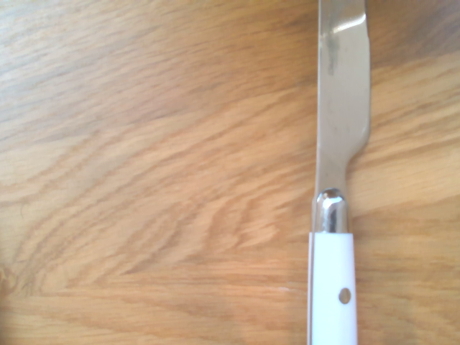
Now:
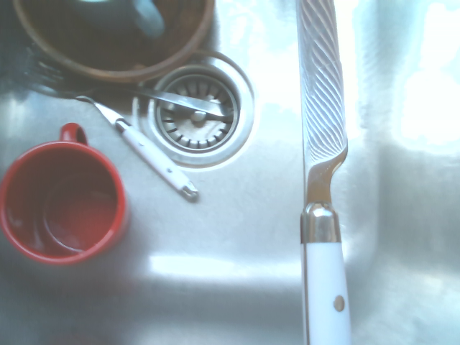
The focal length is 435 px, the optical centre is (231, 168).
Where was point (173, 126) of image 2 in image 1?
out of view
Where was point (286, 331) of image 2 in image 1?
out of view
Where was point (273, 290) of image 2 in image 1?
out of view
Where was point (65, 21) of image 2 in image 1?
out of view
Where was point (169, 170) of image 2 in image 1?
out of view
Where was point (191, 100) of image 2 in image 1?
out of view
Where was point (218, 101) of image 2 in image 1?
out of view
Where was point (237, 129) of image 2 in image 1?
out of view
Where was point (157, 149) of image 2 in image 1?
out of view
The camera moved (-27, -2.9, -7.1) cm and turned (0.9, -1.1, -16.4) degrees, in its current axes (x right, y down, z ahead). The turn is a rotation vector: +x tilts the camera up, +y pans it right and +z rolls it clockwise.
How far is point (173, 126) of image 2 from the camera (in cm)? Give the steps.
Match in image 1: out of view, so can't triangulate
Estimated depth ≈ 44.1 cm
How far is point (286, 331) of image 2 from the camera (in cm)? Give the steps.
Match in image 1: out of view, so can't triangulate
Estimated depth ≈ 39.7 cm
